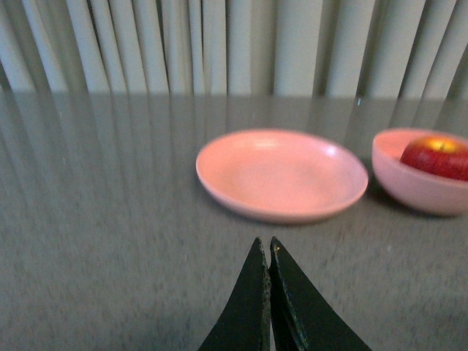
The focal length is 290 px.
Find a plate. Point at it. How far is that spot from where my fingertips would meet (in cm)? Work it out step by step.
Where the fingertips would meet: pixel (259, 241), depth ~ 10.2 cm
Plate: pixel (276, 175), depth ~ 36.3 cm
Forward = object depth - fingertip depth = 36.3 - 10.2 = 26.1 cm
Right of the fingertips ~ 4.4 cm
Down from the fingertips ~ -2.6 cm
Straight-line distance = sqrt(forward**2 + right**2 + down**2) = sqrt(26.1**2 + 4.4**2 + (-2.6)**2) = 26.6 cm
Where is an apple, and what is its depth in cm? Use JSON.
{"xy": [437, 155], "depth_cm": 30.3}
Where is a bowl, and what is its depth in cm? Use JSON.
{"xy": [433, 194], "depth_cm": 27.1}
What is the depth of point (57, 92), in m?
0.699
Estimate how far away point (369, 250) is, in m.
0.259
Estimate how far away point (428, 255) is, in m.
0.256
